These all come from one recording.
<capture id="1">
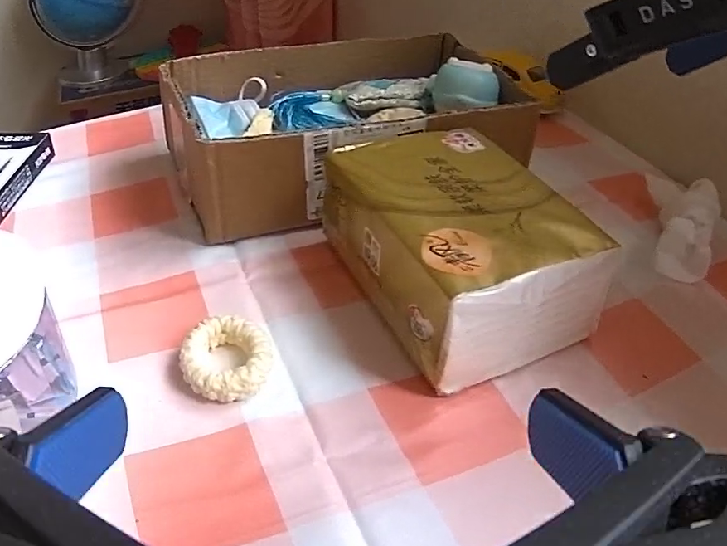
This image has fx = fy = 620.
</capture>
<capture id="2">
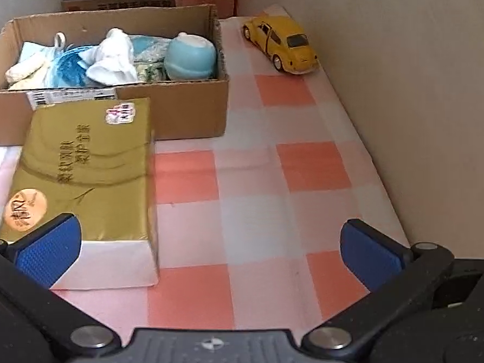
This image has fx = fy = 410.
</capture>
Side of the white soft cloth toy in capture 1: right.
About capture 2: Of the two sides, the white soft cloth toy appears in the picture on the left.
